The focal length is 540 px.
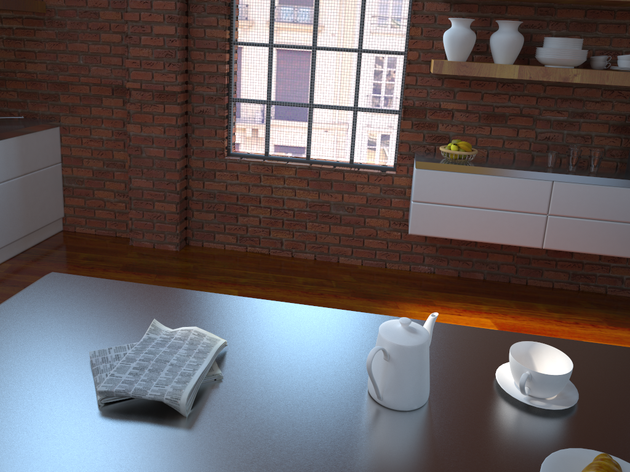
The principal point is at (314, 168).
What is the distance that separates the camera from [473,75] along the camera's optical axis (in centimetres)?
315

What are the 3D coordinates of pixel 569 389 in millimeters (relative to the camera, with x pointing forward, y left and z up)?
(1068, -502, -437)

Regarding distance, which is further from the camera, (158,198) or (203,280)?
(158,198)

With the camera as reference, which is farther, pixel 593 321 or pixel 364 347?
pixel 593 321

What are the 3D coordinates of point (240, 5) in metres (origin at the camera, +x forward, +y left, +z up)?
(6.95, 0.95, 2.09)

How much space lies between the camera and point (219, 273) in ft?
11.9

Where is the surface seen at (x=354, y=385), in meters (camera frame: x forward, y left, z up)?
(1.06, -0.08, -0.42)

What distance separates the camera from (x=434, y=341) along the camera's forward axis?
123 cm

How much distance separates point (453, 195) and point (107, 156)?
2.51 metres

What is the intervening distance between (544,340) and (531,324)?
2.12m

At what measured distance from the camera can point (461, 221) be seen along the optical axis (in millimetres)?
3357

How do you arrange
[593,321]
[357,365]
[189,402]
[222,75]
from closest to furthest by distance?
1. [189,402]
2. [357,365]
3. [593,321]
4. [222,75]

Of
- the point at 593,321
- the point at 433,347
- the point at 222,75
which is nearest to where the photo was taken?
the point at 433,347

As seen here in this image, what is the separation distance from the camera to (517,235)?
131 inches

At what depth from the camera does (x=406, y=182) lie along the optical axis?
146 inches

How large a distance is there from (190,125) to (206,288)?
1187mm

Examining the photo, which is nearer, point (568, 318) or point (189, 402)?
point (189, 402)

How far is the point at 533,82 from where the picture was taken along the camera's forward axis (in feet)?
11.3

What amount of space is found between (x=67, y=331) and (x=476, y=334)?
926 millimetres

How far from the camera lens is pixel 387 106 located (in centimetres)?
728

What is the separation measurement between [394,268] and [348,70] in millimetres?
3868

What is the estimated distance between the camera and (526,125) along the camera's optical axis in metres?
3.50

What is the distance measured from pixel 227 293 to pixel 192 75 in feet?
4.99
